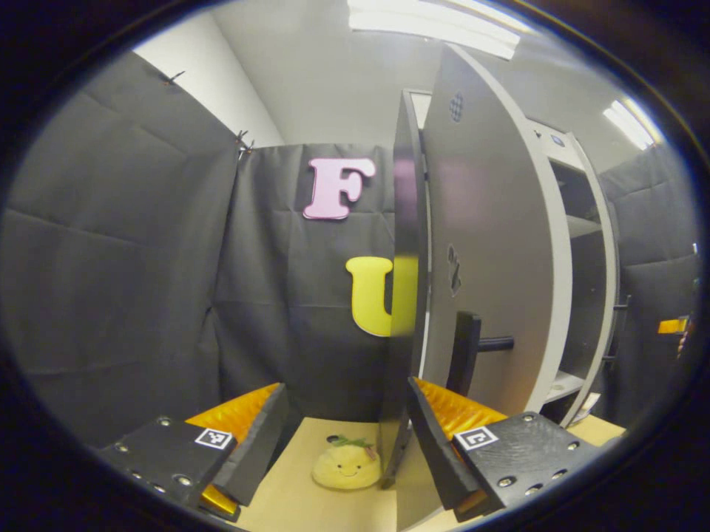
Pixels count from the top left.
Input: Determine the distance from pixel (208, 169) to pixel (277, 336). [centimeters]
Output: 81.9 centimeters
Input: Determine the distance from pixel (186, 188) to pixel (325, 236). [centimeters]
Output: 58.0 centimeters
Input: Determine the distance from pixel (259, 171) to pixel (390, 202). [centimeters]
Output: 58.1 centimeters
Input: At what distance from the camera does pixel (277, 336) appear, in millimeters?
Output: 804 millimeters
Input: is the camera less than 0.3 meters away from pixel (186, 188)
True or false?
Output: false
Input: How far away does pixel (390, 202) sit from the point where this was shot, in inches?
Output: 34.7 inches
